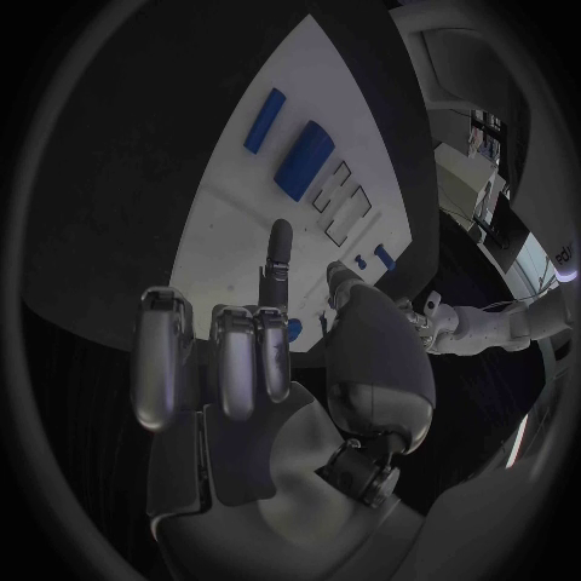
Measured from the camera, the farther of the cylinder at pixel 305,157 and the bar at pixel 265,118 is the cylinder.
